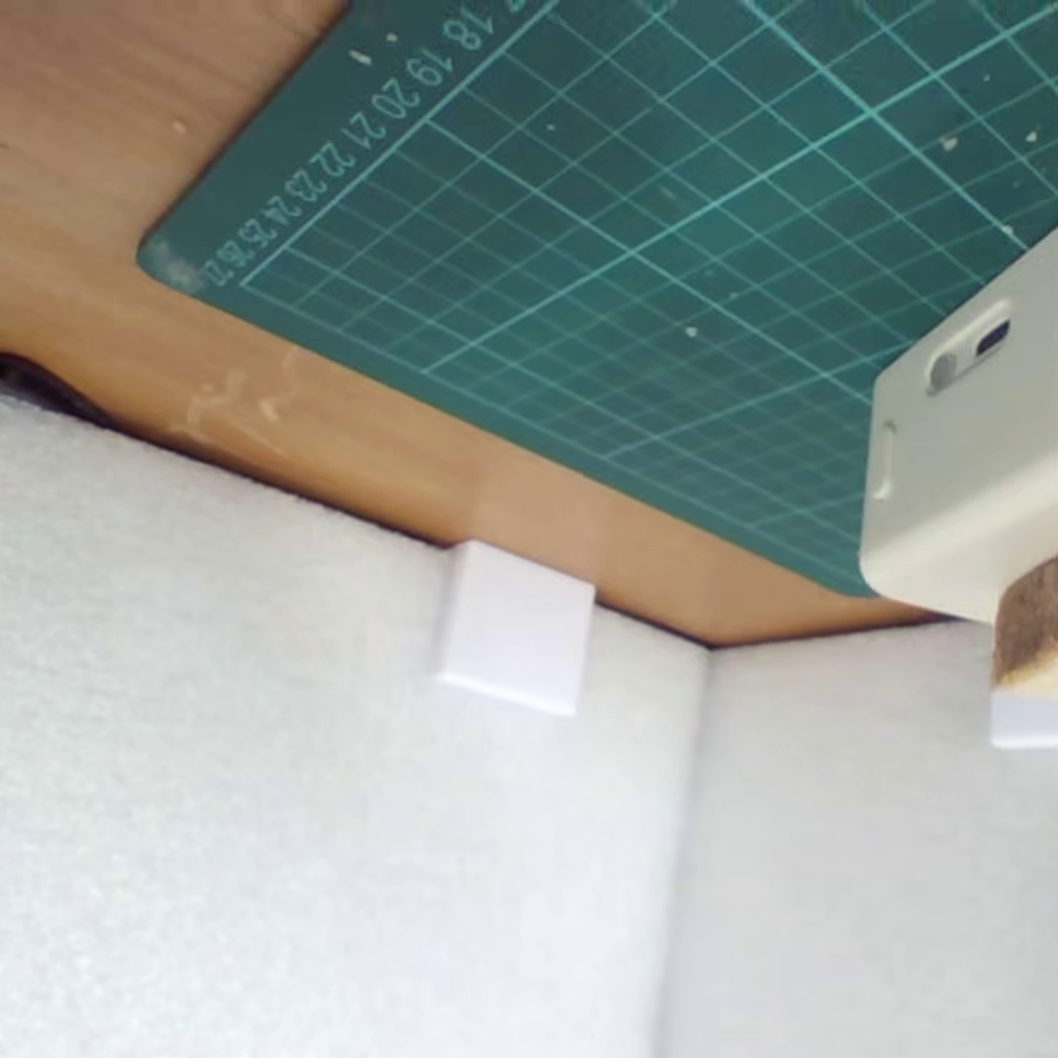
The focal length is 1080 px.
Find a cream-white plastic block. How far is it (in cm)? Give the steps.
Location: (517, 607)
Edge pixels: (497, 699), (530, 562)
Size in the image = sqrt((530 - 497)^2 + (699 - 562)^2) = 141 px
Real size: about 6.6 cm
Distance from the camera = focal length * real size / size in the image = 1080 * 6.6 / 141 = 50.6 cm
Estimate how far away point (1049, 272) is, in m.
0.237
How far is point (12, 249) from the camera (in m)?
0.320
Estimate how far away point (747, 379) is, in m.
0.320
